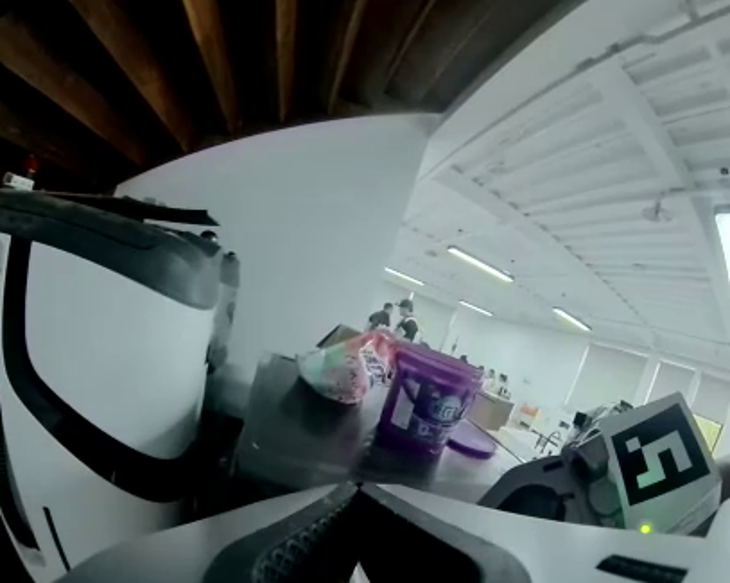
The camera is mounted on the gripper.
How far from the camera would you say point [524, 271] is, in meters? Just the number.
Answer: 4.020
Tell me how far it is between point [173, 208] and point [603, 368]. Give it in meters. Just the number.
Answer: 6.292
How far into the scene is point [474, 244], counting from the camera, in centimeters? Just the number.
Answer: 393.8
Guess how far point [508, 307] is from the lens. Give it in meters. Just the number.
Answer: 5.193
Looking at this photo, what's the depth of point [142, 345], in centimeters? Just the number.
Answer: 32.7
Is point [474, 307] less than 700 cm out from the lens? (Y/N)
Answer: Y.
